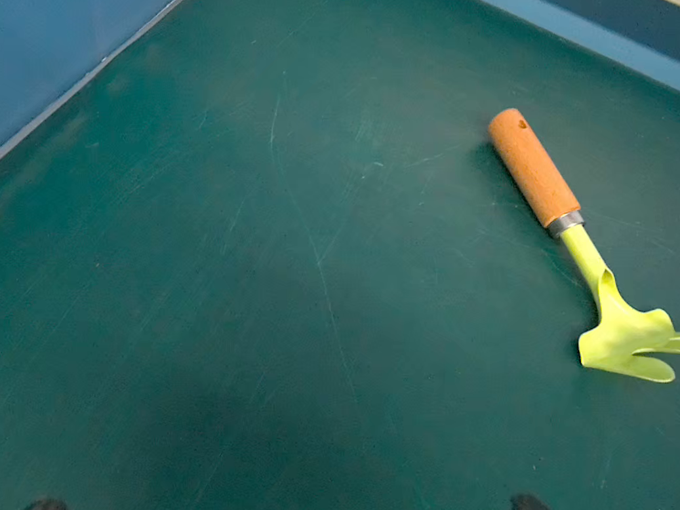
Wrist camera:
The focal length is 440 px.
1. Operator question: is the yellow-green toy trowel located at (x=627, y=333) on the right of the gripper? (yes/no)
Yes
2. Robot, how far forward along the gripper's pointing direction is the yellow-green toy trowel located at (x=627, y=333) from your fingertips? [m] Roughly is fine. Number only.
0.12
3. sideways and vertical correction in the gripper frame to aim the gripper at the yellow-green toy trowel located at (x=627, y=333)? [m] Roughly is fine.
right 0.18 / down 0.05
